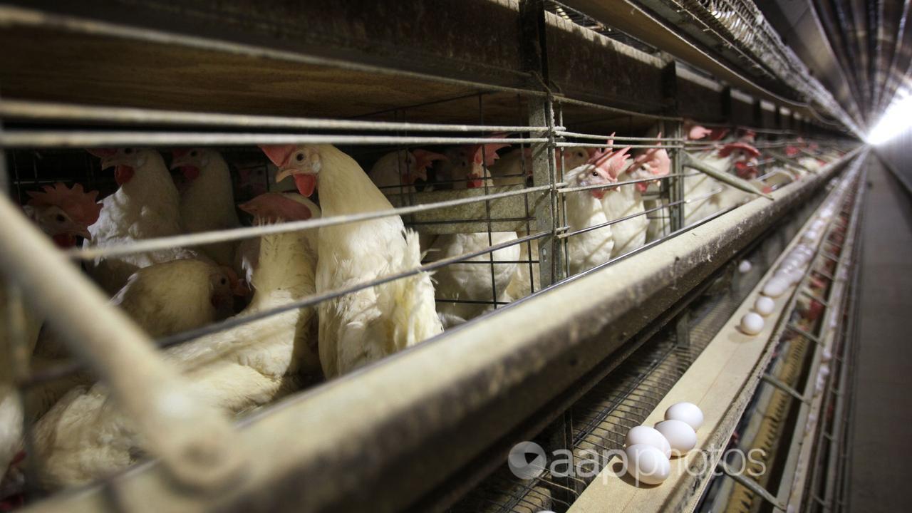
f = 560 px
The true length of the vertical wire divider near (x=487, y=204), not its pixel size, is 41.5 cm.
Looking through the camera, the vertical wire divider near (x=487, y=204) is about 100.4 cm away.
